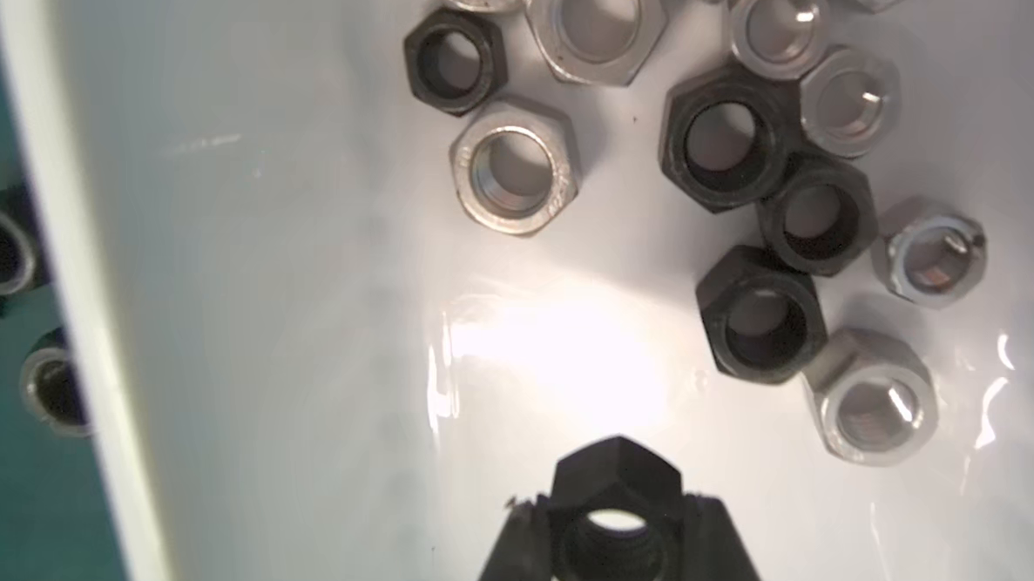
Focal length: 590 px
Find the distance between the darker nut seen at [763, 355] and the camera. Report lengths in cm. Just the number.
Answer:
12.2
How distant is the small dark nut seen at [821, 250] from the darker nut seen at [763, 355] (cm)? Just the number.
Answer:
2.4
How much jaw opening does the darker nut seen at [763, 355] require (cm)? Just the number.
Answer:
2.3
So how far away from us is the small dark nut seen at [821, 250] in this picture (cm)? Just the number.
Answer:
12.0
